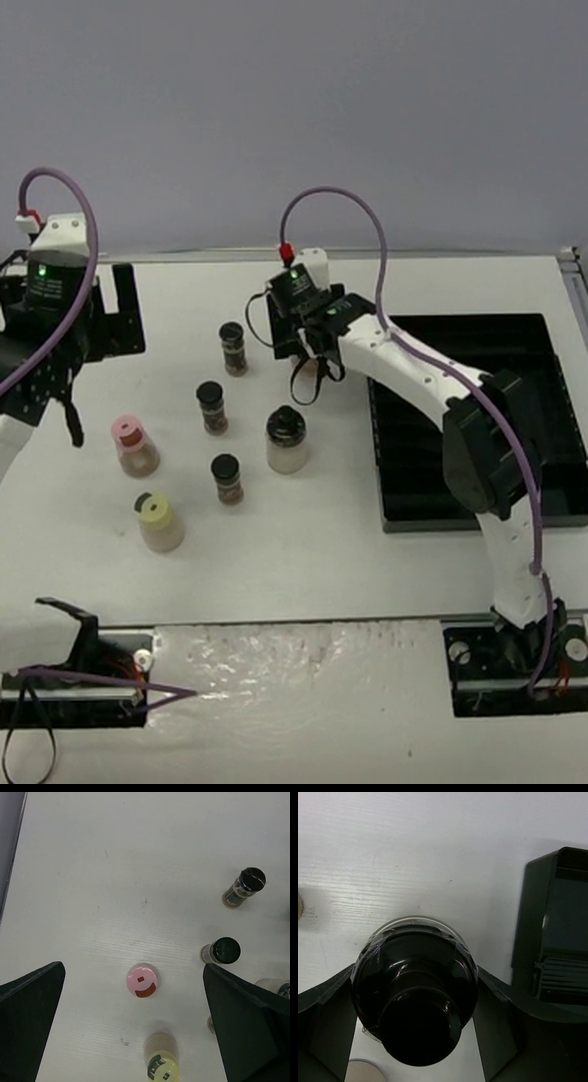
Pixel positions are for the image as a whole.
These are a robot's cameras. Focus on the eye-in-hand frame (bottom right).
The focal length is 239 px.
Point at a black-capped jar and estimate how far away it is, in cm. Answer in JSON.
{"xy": [413, 998], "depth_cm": 7.9}
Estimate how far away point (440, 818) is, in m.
0.22
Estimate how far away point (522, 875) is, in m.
0.23
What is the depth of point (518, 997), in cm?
8.9
